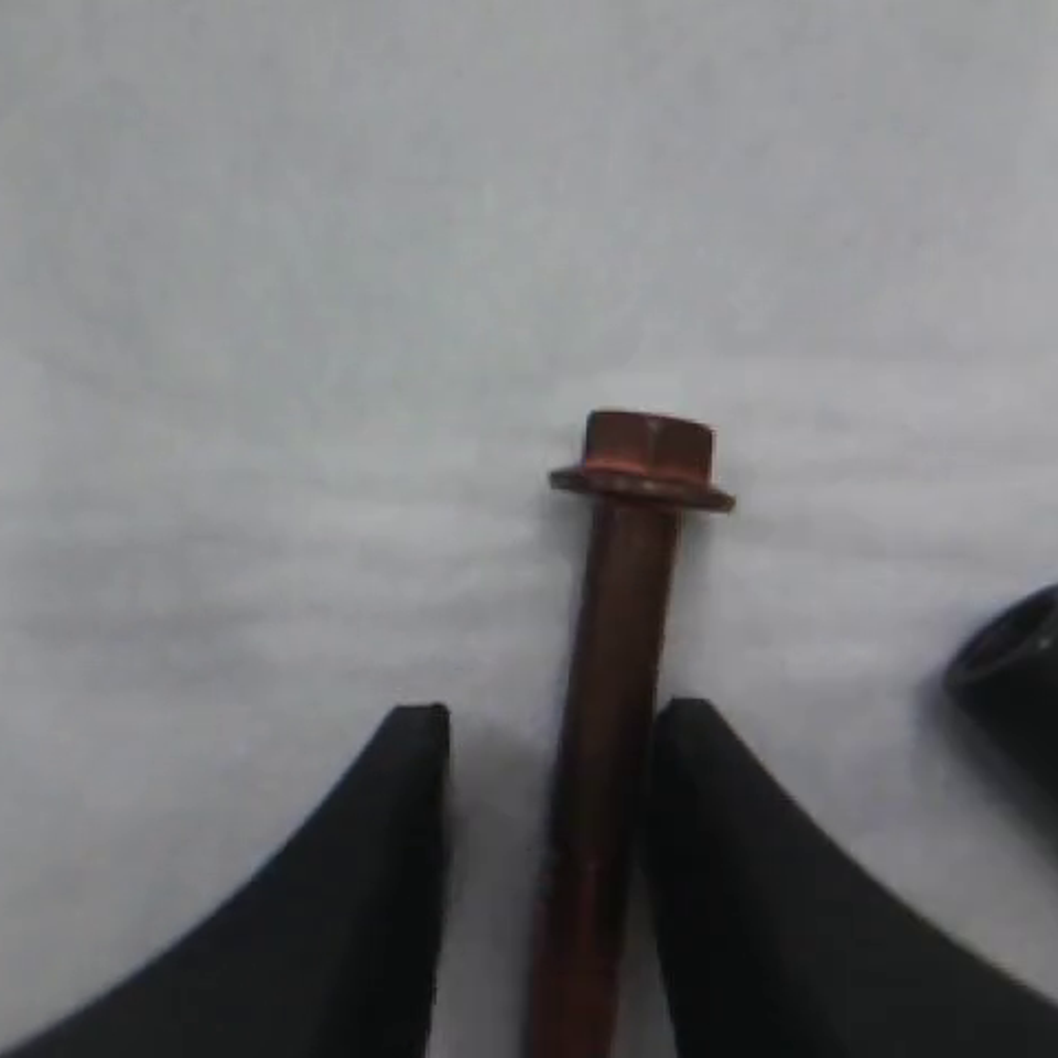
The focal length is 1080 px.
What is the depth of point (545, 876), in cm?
11.1
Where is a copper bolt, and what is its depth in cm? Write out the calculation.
Position in the image: (644, 468)
Edge pixels: (621, 953), (645, 415)
Apparent size = sqrt((645 - 621)^2 + (953 - 415)^2) = 539 px
Physical size ≈ 5.4 cm
Depth = focal length * physical size / apparent size = 1080 * 5.4 / 539 = 10.8 cm
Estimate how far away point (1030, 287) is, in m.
0.119
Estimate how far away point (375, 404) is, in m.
0.125
